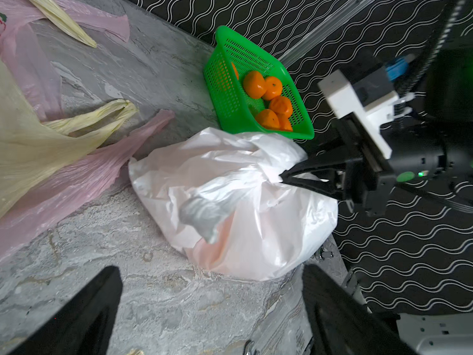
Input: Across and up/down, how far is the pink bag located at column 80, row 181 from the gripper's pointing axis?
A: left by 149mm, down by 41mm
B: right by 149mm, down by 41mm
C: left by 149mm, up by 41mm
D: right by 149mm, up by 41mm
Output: A
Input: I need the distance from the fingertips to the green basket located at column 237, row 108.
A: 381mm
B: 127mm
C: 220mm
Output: A
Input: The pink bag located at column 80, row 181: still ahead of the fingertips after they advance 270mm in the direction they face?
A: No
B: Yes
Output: A
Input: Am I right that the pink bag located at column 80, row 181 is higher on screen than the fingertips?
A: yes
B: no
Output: A
